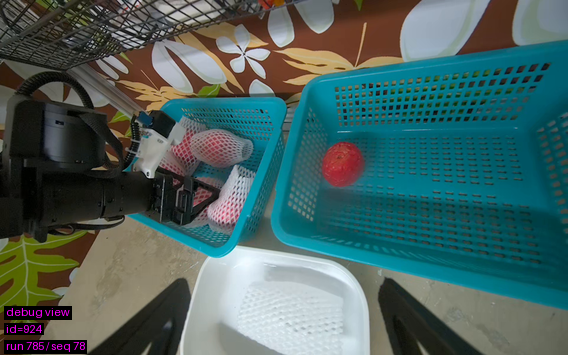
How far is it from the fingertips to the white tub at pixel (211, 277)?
~277 mm.
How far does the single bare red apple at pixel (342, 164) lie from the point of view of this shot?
~303 mm.
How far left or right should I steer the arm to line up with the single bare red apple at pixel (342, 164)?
Right: 89 mm.
